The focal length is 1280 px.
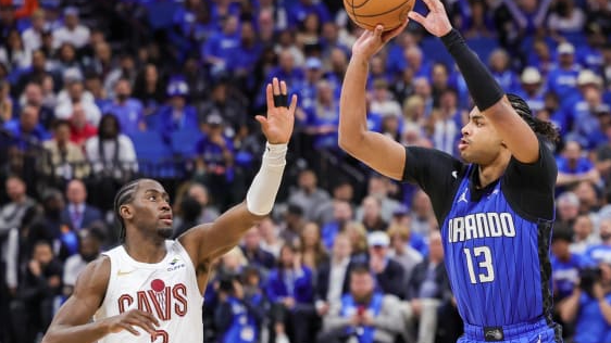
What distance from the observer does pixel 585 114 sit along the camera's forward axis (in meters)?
17.7

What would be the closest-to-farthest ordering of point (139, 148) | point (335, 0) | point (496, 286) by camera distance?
point (496, 286) < point (139, 148) < point (335, 0)

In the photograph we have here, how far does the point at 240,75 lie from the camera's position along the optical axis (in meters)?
20.0

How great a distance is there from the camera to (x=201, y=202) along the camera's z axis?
1579 cm

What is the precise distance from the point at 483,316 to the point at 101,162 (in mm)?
11780

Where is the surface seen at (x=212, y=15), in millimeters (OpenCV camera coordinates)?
(-1542, -2588, 21329)

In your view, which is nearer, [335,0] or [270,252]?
[270,252]

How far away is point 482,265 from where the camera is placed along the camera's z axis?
5913 mm

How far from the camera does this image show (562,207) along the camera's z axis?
15.1m

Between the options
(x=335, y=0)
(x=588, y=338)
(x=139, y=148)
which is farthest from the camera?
(x=335, y=0)

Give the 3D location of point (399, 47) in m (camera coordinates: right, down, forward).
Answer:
(1.44, -1.91, 19.65)

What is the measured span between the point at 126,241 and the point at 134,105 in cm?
1204

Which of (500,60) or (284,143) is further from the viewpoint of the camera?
(500,60)

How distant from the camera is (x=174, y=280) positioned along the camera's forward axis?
6478 millimetres

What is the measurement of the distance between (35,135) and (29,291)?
3.35 m

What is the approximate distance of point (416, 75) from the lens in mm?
19105

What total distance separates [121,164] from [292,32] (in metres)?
4.41

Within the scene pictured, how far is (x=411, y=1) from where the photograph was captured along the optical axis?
652 cm

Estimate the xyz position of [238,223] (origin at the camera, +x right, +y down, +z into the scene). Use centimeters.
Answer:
(-34, 26, 649)

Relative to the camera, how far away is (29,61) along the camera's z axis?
64.3 ft

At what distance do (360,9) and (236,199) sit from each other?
1060 centimetres

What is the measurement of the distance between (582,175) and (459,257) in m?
10.3

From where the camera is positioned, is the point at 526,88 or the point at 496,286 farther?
the point at 526,88
